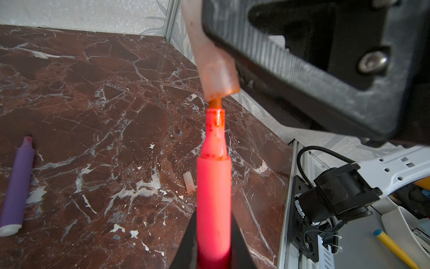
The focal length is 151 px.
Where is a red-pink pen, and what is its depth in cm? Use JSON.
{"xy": [213, 197], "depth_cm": 6.0}
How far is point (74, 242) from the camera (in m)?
0.17
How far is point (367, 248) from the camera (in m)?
0.41
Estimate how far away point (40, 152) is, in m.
0.21
